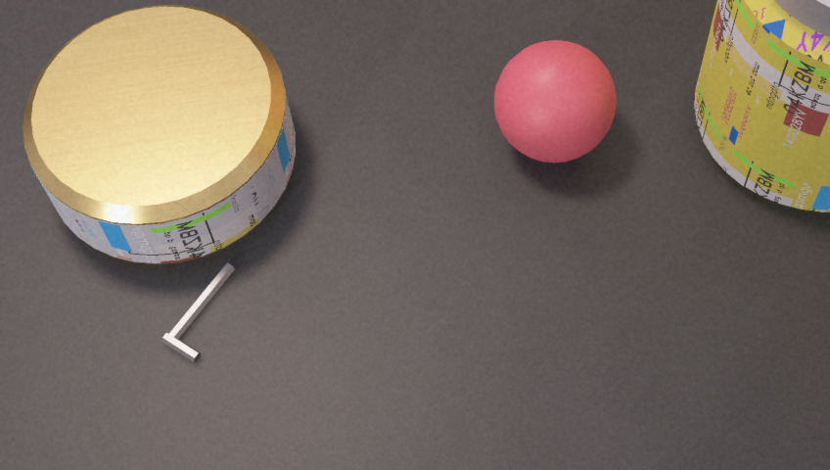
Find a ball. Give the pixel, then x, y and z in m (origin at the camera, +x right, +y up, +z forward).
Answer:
(555, 101), at (0.044, 0.042, 0.403)

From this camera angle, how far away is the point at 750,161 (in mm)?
407

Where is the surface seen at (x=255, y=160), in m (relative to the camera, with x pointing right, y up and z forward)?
(-0.050, 0.023, 0.402)

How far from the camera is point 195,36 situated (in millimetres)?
424

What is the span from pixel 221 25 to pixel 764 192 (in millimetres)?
185

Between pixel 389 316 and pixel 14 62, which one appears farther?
pixel 14 62

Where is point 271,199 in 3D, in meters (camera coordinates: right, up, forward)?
(-0.047, 0.012, 0.422)

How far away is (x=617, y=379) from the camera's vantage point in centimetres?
39.6

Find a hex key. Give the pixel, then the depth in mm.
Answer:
(192, 314), 410 mm

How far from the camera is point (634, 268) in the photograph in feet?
1.359

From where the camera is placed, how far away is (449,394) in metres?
0.397

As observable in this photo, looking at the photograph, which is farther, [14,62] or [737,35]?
[14,62]

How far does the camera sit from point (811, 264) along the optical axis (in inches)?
16.22

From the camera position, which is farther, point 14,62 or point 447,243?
point 14,62

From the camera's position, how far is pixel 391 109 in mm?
449

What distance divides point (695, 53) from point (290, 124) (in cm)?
14.6

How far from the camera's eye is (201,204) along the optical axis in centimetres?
39.6

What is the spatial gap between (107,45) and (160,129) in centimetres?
4.0
